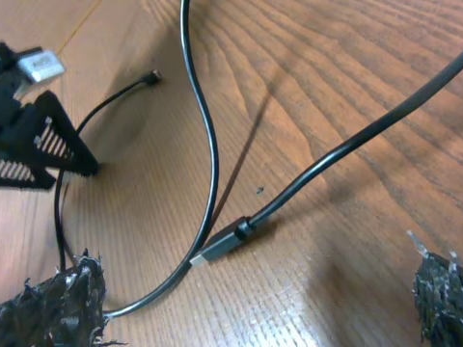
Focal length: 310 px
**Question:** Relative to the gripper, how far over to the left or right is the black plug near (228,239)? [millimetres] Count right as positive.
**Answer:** -13

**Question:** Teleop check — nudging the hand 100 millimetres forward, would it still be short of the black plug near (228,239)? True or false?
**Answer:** false

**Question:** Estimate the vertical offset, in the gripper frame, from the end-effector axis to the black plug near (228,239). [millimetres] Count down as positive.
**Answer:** 24

